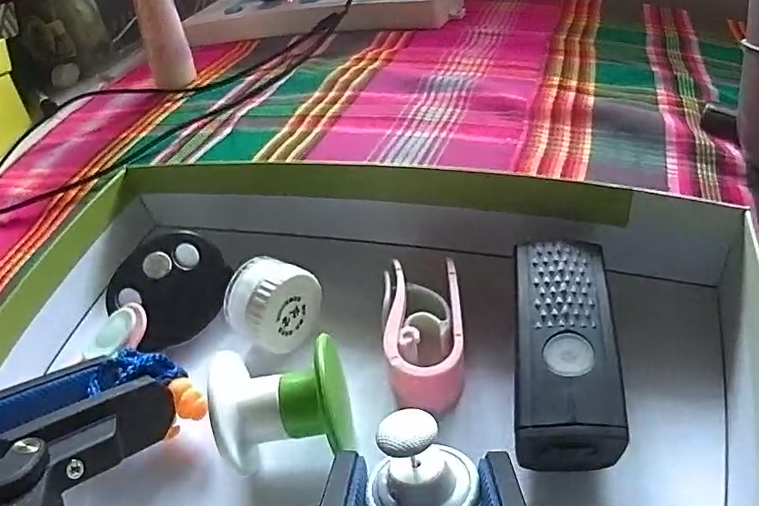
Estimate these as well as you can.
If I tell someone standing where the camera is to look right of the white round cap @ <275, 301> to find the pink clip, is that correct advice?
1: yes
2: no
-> 1: yes
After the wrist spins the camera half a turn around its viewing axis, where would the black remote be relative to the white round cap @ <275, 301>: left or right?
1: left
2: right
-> 1: left
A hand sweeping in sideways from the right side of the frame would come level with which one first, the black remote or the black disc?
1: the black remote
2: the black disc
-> 1: the black remote
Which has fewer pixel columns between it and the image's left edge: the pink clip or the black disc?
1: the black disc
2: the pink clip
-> 1: the black disc
